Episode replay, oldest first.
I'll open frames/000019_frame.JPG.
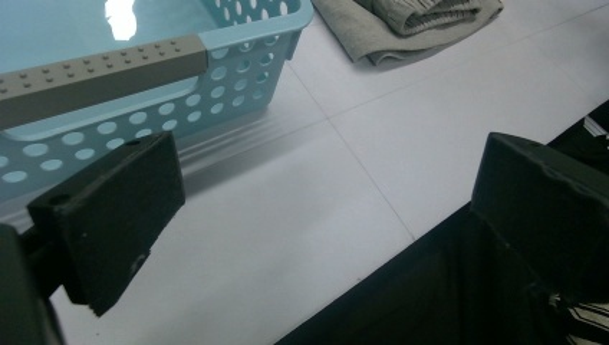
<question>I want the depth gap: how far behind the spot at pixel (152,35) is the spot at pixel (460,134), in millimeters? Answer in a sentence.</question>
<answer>Relative to the camera, the spot at pixel (460,134) is deeper than the spot at pixel (152,35) by 36 mm.</answer>
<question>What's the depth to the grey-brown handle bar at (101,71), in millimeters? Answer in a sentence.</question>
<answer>The depth at the grey-brown handle bar at (101,71) is 113 mm.</answer>
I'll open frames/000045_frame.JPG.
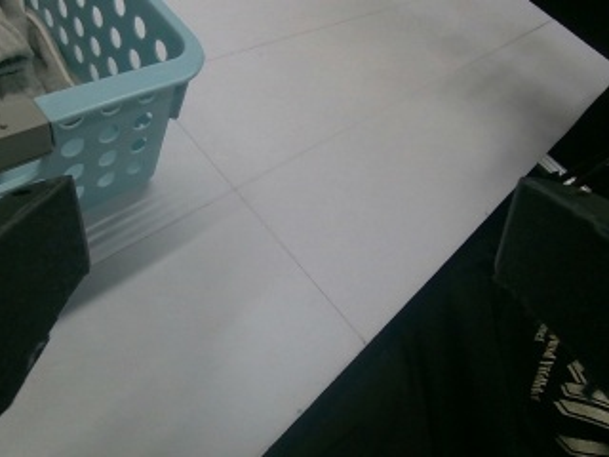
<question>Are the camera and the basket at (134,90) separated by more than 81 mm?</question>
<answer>yes</answer>
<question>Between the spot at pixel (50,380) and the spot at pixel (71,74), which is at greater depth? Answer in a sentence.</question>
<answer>Comparing the spot at pixel (71,74) and the spot at pixel (50,380), the more distant object is the spot at pixel (71,74).</answer>
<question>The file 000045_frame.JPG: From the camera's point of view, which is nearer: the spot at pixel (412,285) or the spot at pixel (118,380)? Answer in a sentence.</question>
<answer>Of the spot at pixel (412,285) and the spot at pixel (118,380), the camera is closer to the spot at pixel (118,380).</answer>
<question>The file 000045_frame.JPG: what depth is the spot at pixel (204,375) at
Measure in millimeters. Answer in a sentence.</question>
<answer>From the lens, the spot at pixel (204,375) is about 172 mm away.</answer>
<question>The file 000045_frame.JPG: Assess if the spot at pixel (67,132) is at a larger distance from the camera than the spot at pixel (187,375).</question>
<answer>no</answer>
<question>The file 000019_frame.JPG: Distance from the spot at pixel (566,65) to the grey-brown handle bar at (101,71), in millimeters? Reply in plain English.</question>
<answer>Straight-line distance, the grey-brown handle bar at (101,71) to the spot at pixel (566,65): 461 mm.</answer>
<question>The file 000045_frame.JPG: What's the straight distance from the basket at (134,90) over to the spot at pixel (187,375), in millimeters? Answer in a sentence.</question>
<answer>The straight-line distance between the basket at (134,90) and the spot at pixel (187,375) is 114 mm.</answer>
